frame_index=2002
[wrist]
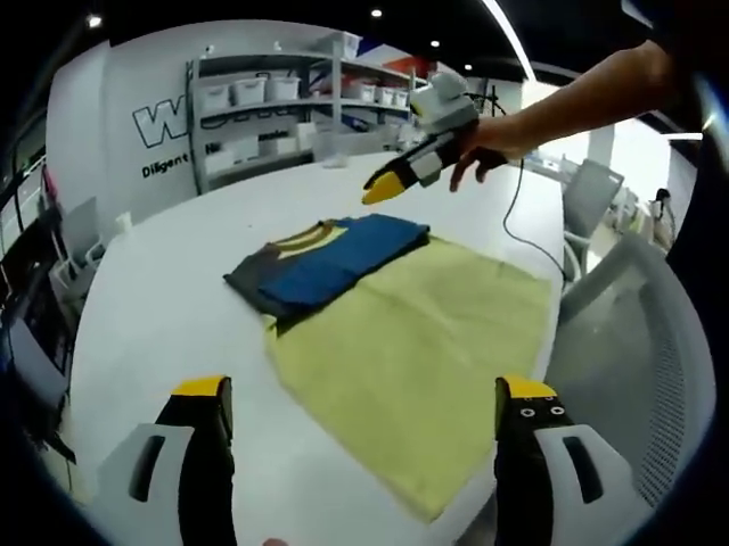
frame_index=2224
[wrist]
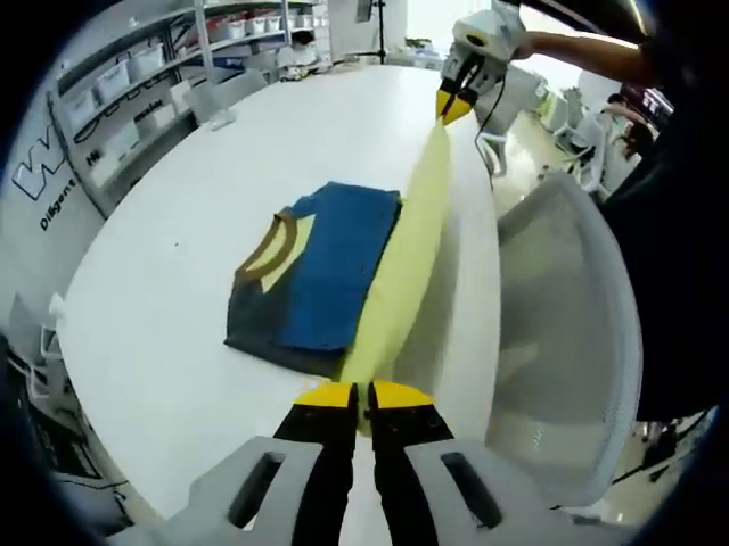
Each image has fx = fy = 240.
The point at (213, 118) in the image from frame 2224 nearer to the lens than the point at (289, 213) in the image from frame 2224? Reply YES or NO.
NO
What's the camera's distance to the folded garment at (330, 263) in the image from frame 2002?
roughly 35.5 centimeters
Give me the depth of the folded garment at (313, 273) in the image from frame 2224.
roughly 32.9 centimeters
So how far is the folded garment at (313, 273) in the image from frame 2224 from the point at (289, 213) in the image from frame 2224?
roughly 13.7 centimeters
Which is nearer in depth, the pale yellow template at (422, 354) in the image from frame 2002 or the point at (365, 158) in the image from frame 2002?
the pale yellow template at (422, 354) in the image from frame 2002
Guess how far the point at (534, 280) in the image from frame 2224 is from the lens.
roughly 29.7 centimeters
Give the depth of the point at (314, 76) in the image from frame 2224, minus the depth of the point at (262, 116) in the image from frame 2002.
-103.5 centimeters
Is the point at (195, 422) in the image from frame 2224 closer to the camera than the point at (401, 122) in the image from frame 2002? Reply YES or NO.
YES
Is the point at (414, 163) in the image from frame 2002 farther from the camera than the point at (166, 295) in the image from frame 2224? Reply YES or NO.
NO
